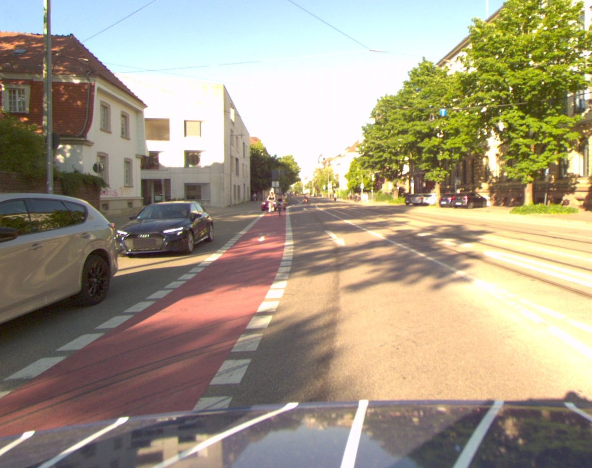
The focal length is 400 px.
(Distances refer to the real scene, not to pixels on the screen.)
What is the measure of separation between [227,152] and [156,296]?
1614 inches

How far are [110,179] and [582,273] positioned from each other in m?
26.1

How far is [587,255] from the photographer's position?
9.11 m

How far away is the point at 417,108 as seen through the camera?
3620 centimetres

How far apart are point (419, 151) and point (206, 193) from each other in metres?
24.2

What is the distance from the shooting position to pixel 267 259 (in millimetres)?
10909

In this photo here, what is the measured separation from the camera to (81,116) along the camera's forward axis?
23223 mm

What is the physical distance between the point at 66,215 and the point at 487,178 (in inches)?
1675

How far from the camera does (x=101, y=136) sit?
25.4 m

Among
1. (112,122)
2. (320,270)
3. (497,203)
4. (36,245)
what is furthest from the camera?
(497,203)

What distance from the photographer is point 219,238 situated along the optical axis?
637 inches

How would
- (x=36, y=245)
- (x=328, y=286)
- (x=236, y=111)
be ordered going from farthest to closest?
1. (x=236, y=111)
2. (x=328, y=286)
3. (x=36, y=245)

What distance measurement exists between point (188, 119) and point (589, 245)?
4211 centimetres

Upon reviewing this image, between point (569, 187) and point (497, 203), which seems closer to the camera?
point (569, 187)

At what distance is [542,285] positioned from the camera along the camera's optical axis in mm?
6446

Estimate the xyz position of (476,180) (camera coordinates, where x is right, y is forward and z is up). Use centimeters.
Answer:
(2061, 4218, 593)

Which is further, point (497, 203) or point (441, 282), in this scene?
point (497, 203)

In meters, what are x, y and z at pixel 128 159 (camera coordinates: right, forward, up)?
(-11.05, 29.43, 5.20)

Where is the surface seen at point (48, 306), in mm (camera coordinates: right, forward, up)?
(-2980, 5698, -866)

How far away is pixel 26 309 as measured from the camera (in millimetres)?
5341

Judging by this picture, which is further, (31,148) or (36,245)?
(31,148)

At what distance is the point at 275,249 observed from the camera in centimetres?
1247

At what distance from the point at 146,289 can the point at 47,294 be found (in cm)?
249
